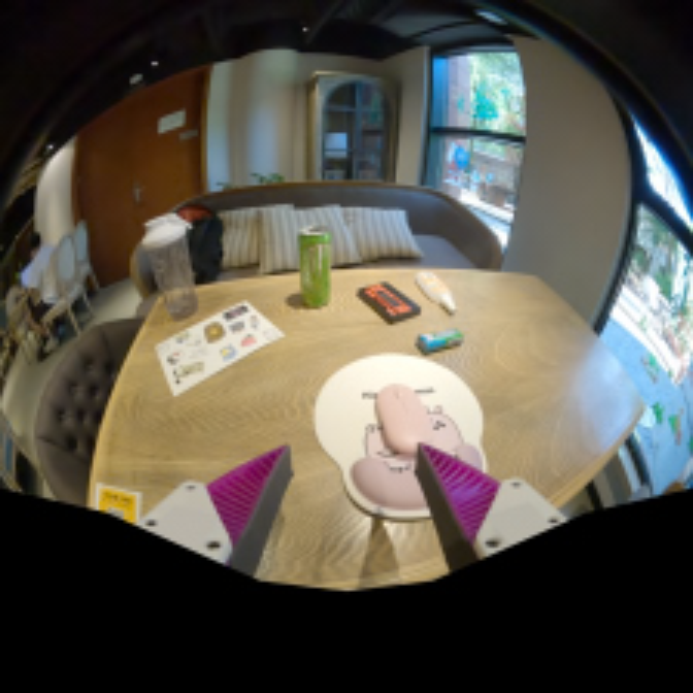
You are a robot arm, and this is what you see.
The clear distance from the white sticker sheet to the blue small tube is 23.1 centimeters.
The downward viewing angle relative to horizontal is 42°.
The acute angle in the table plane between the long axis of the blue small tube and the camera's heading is 74°.
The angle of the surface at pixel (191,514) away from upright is 51°.
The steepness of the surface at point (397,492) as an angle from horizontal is 14°.
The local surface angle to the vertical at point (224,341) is 89°.
